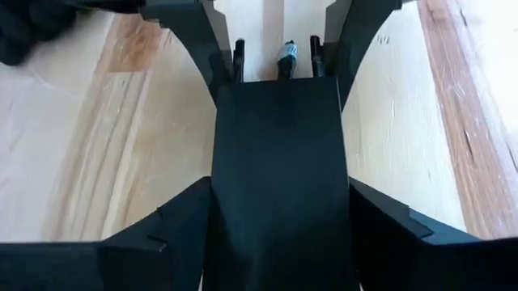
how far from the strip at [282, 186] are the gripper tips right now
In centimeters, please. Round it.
2 cm
